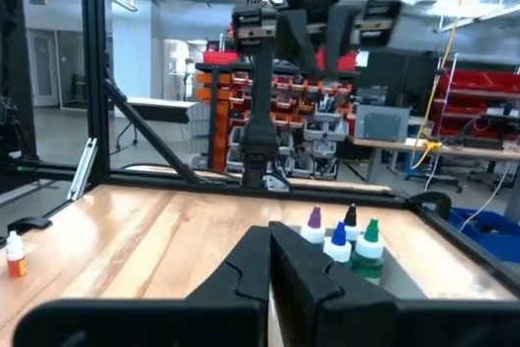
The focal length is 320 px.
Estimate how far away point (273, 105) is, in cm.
223.3
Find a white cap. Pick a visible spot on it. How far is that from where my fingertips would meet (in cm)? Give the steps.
Where the fingertips would meet: pixel (267, 233), depth ≈ 10.9 cm
White cap: pixel (370, 250), depth ≈ 33.2 cm
Forward = object depth − fingertip depth = 33.2 − 10.9 = 22.3 cm
Right of the fingertips ≈ 12.9 cm
Down from the fingertips ≈ 5.7 cm
Total distance = √(forward² + right² + down²) = √(22.3² + 12.9² + 5.7²) = 26.4 cm
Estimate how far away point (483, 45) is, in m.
4.275
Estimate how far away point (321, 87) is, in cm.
216.0
